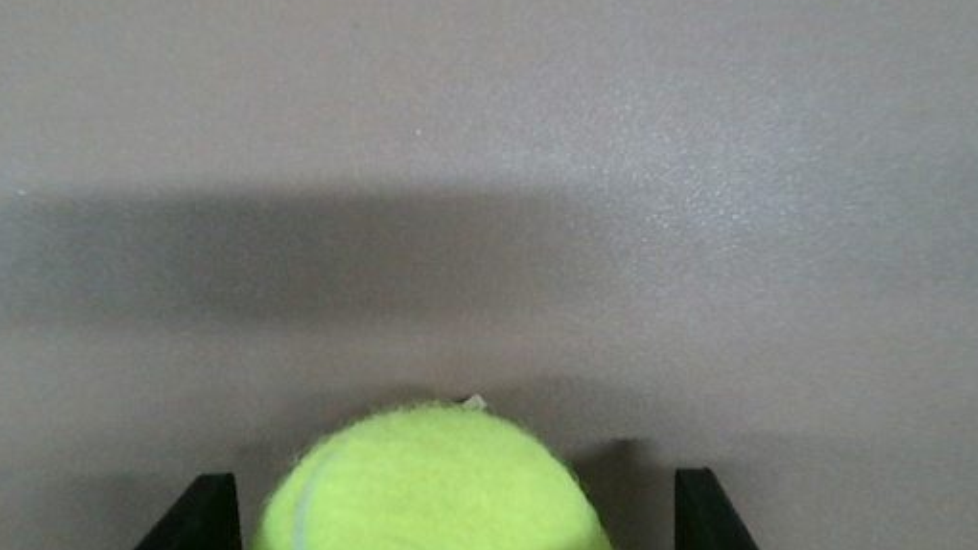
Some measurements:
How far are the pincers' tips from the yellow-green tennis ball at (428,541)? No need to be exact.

About 5 cm.

